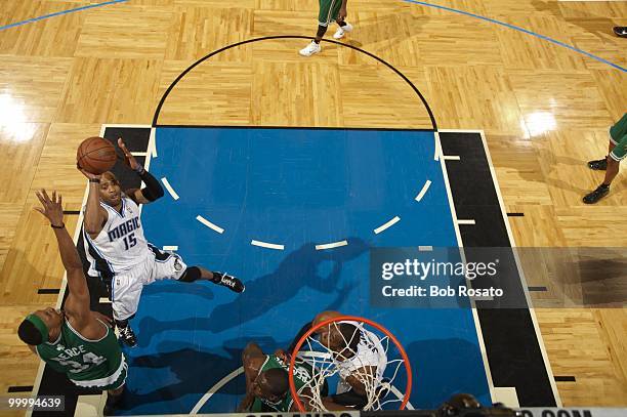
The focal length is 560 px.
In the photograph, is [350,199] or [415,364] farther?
[350,199]

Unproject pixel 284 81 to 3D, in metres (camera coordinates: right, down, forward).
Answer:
(-0.39, -1.69, 7.40)

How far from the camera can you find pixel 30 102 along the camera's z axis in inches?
274

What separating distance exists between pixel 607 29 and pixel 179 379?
26.0 ft

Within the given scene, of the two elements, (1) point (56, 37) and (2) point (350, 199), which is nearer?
(2) point (350, 199)

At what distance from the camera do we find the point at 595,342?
5.41 m

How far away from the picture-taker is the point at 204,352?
509 cm

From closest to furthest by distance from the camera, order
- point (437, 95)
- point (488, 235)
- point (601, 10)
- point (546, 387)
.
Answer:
point (546, 387) → point (488, 235) → point (437, 95) → point (601, 10)

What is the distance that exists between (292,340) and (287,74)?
12.5 feet

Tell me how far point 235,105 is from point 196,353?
333 cm

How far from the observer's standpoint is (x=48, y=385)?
15.7 feet

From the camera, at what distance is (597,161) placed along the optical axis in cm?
677

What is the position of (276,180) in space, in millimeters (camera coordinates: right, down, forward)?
(-432, -319, 6414)

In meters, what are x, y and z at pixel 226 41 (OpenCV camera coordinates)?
(-1.22, -2.35, 7.82)

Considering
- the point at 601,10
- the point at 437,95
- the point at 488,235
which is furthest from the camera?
the point at 601,10

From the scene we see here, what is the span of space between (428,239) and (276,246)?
1647mm

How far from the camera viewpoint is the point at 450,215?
6.21 m

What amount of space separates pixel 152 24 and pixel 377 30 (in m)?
3.27

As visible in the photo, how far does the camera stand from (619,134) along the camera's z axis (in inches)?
243

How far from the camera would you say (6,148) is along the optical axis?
6508mm

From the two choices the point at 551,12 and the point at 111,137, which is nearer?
the point at 111,137

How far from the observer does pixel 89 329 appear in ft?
12.7

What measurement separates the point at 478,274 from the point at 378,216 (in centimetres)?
122
